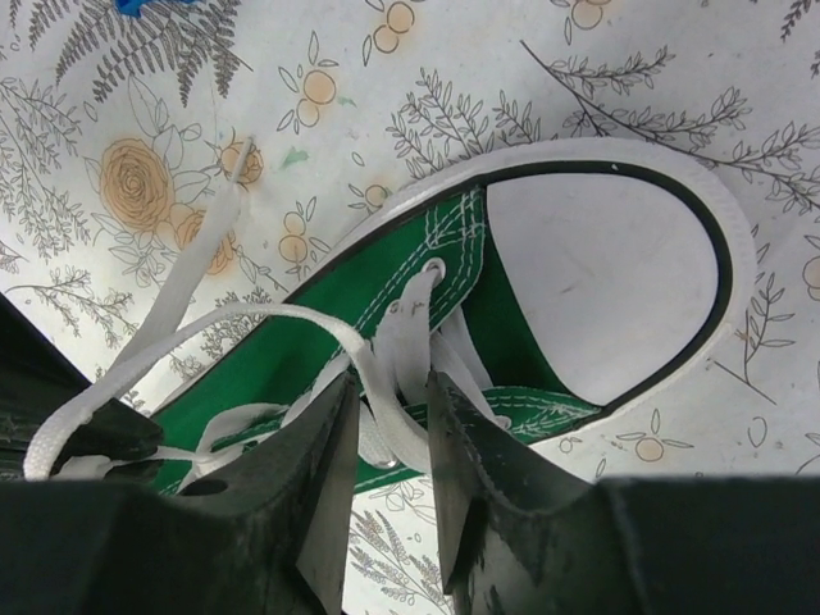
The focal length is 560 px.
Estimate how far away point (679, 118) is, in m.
0.162
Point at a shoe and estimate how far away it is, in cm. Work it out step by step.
Position in the image: (546, 274)
Edges: (26, 459), (744, 220)
Apparent span = √((744 − 26)² + (459 − 220)²) = 757 px
True span ≈ 18.6 cm
Distance = focal length × true span / apparent span = 560 × 18.6 / 757 = 13.8 cm
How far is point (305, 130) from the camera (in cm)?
20.4
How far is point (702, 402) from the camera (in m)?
0.184
